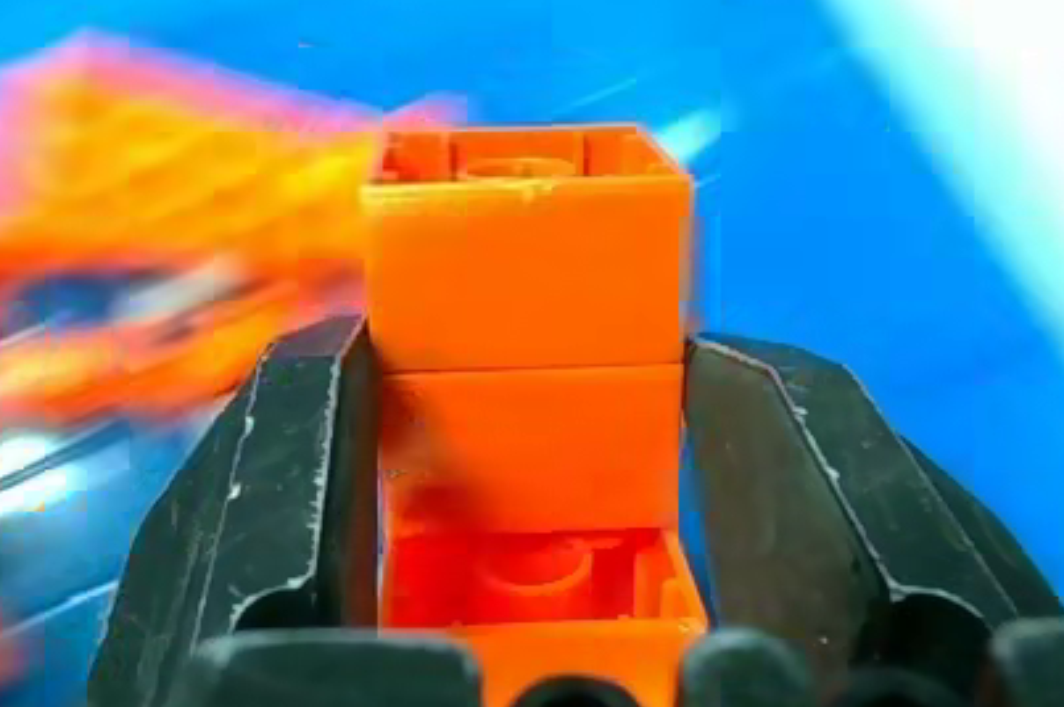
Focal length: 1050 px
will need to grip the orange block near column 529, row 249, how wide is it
32 mm

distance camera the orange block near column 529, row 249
103 mm

